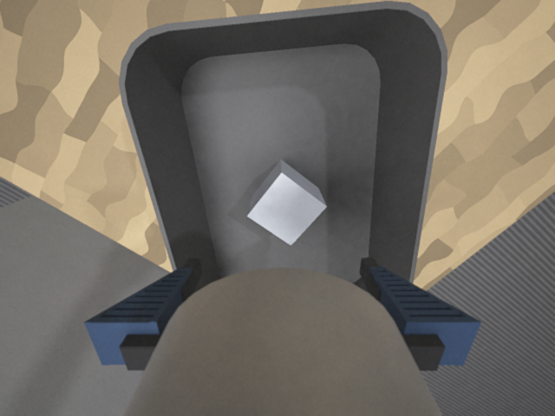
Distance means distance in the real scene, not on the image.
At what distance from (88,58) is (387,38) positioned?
21.7 centimetres

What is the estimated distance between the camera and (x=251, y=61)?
0.635 ft

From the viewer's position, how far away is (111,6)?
7.19 inches

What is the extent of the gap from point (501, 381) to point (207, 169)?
187.3 cm

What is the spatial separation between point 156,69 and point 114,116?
8.9 centimetres

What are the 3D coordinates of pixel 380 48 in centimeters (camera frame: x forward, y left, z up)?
(17.2, -7.0, 10.8)

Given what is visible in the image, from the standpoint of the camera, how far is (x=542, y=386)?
132.2 centimetres

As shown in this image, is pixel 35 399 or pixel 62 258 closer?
pixel 35 399

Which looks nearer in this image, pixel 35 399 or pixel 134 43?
pixel 134 43

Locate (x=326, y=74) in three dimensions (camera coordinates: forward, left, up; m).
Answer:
(0.197, -0.038, 0.104)

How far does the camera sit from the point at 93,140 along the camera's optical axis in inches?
8.68

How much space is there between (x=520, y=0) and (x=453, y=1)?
1.89 inches

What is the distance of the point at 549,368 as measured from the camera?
4.150 ft

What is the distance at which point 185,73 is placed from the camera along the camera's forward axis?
0.195m

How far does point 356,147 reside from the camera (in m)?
0.220

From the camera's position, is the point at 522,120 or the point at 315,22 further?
the point at 522,120

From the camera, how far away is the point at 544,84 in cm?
20.2
